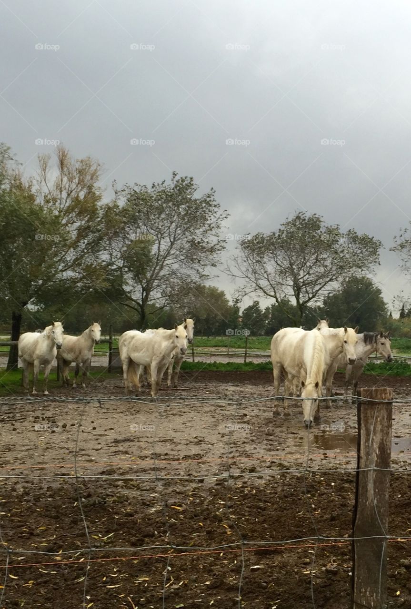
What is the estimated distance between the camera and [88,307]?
83.3ft

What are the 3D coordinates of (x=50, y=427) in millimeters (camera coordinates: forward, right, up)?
(9305, -2638, -2098)

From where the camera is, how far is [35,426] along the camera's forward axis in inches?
371

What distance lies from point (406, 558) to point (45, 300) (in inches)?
680

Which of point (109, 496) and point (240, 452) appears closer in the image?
point (109, 496)

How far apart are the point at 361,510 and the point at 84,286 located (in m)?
18.0

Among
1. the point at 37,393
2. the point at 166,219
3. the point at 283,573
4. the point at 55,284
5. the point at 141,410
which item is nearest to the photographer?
the point at 283,573

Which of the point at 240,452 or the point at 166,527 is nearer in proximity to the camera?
the point at 166,527

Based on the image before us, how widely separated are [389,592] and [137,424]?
694cm

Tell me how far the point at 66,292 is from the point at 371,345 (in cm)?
1088

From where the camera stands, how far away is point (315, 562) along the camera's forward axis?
147 inches

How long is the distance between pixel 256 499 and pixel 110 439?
153 inches

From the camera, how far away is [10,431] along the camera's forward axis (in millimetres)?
9078

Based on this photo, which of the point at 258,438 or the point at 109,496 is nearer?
the point at 109,496

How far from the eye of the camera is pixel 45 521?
4578 millimetres

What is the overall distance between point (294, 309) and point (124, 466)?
23801 mm

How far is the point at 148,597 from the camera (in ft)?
11.0

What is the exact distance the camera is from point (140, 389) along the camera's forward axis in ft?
47.4

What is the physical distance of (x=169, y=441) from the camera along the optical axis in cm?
813

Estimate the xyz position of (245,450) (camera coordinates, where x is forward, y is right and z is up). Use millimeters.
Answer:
(7426, 544, -1992)

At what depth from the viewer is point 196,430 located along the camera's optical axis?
30.2 feet

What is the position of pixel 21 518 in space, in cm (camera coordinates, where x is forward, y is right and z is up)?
(462, -156, -182)

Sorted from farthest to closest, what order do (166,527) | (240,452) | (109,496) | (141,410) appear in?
1. (141,410)
2. (240,452)
3. (109,496)
4. (166,527)
